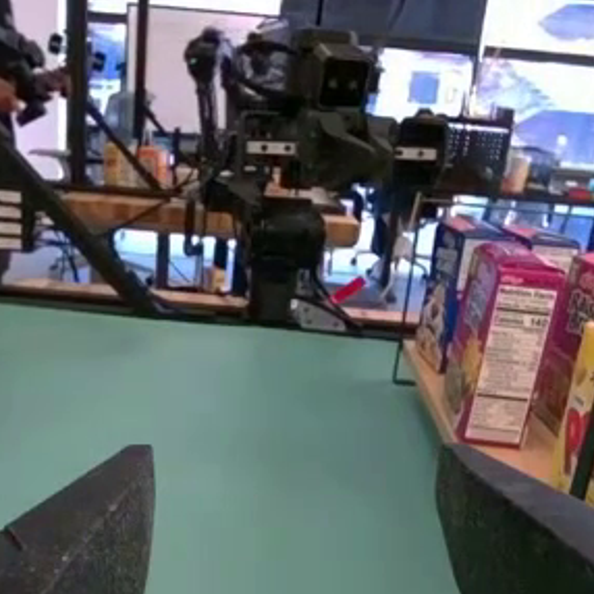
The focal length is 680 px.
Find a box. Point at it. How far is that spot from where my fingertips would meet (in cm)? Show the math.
Where the fingertips would meet: at (316, 479), depth ≈ 10.9 cm
Box: at (495, 349), depth ≈ 43.1 cm
Forward = object depth - fingertip depth = 43.1 - 10.9 = 32.2 cm
Right of the fingertips ≈ 14.6 cm
Down from the fingertips ≈ -2.7 cm
Total distance = √(forward² + right² + down²) = √(32.2² + 14.6² + (-2.7)²) = 35.5 cm
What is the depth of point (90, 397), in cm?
51.0
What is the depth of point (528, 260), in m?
0.42
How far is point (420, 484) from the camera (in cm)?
43.2
